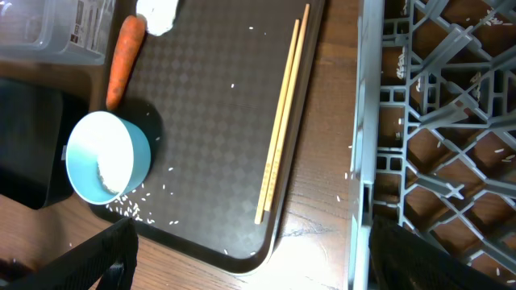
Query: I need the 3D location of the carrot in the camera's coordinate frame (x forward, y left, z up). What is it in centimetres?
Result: (35.3, 16.8, 14.8)
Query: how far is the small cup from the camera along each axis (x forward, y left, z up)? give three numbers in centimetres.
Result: (37.1, 21.4, 1.0)
